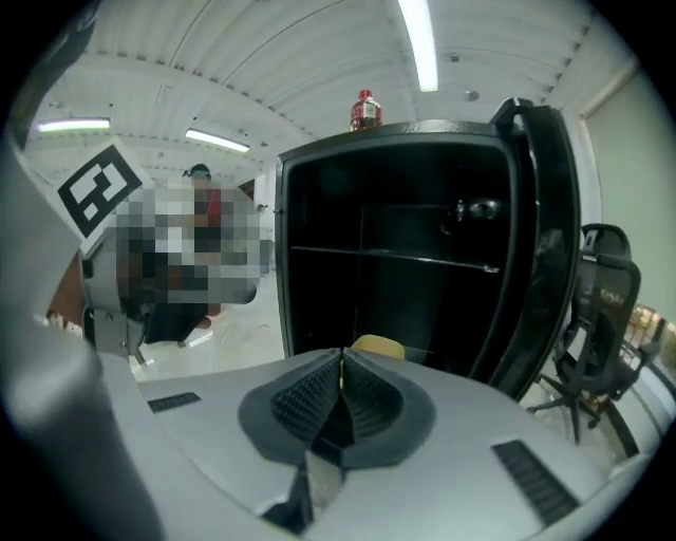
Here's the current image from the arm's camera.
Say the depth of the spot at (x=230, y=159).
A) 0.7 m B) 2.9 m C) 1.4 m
B) 2.9 m
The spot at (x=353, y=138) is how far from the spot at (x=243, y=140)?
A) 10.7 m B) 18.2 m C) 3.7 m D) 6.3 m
C) 3.7 m
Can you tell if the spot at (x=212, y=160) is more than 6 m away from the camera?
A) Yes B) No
B) No
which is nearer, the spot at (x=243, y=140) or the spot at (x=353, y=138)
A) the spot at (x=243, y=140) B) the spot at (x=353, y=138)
B) the spot at (x=353, y=138)
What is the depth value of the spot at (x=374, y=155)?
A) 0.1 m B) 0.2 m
B) 0.2 m
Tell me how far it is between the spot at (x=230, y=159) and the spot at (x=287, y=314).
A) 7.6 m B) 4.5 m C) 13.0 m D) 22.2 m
B) 4.5 m
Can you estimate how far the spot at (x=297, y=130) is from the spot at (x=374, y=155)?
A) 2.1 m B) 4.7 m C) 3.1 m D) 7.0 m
C) 3.1 m
